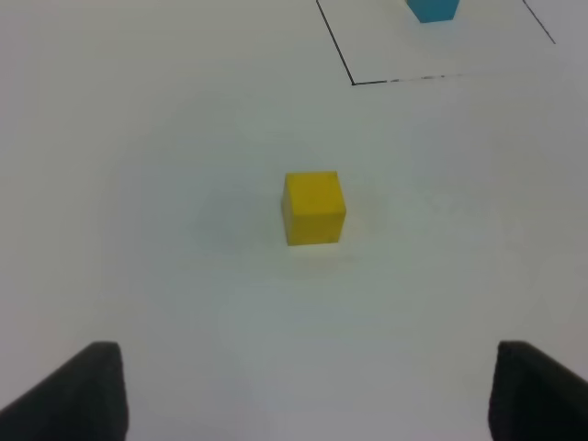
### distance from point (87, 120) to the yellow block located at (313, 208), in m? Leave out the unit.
0.220

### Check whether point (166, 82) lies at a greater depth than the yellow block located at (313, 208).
Yes

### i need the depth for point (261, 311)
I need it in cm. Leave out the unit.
36.5

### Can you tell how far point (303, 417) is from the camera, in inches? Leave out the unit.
12.8

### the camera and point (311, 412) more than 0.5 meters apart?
No

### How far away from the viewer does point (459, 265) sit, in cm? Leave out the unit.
39.1

